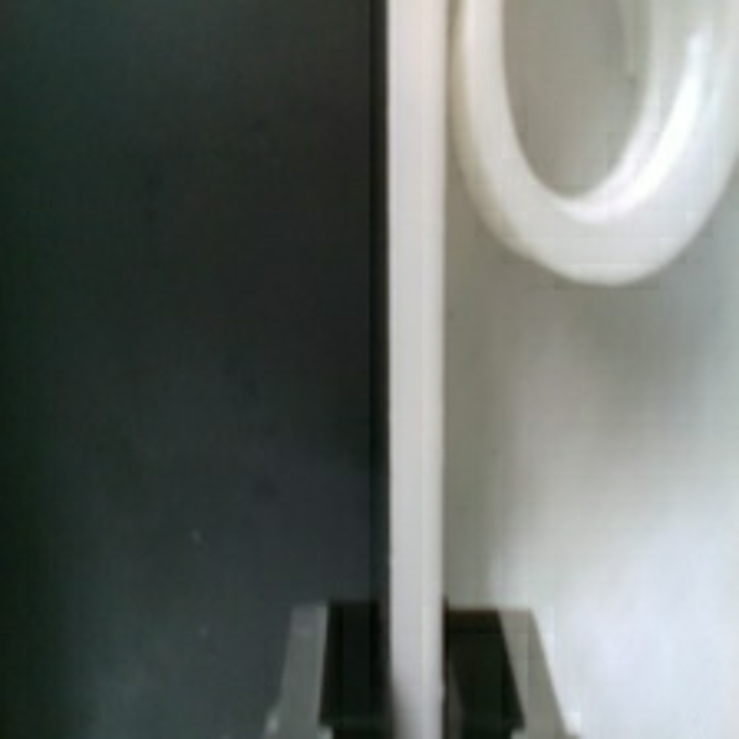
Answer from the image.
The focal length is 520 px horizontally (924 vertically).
From the lens, the surface at (133, 582) is about 11.7 centimeters away.
The surface at (295, 555) appears at a camera distance of 11.2 centimeters.
A straight line from the surface at (133, 582) to the surface at (196, 265) would be 4.3 centimeters long.
The distance from the camera to the surface at (364, 225) is 10.4 centimeters.
In this image, the depth of the surface at (196, 265) is roughly 10.8 centimeters.
The camera sees the surface at (28, 453) at a depth of 11.6 centimeters.
